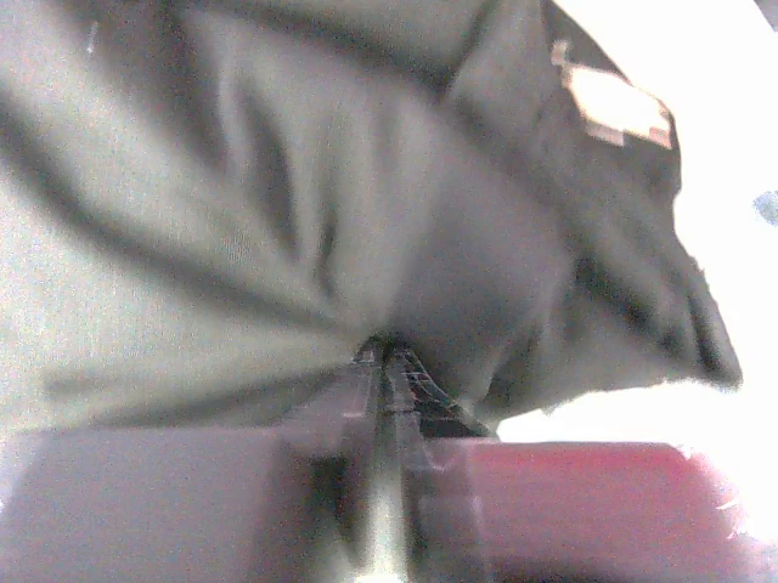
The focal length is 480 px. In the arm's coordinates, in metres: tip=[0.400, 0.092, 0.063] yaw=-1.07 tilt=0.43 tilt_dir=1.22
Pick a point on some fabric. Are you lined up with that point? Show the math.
Fabric: at (252, 187)
Going straight down, the gripper lands at: (400, 326)
Offset right in the picture ~ -0.050 m
Offset up in the picture ~ 0.043 m
Picture right, in the arm's axes = (cos(yaw), sin(yaw)) = (cos(-1.07), sin(-1.07)) = (0.480, -0.877)
Picture up, in the arm's axes = (-sin(yaw), cos(yaw)) = (0.877, 0.480)
Move = offset right * picture right + offset up * picture up = -0.050 * (0.480, -0.877) + 0.043 * (0.877, 0.480) = (0.014, 0.064) m
Goal = tip + move = (0.400, 0.092) + (0.014, 0.064) = (0.414, 0.156) m
Length of the move = sqrt(0.014**2 + 0.064**2) = 0.066 m
Lined up (within 0.02 m)? 0.066 >= 0.02, so no
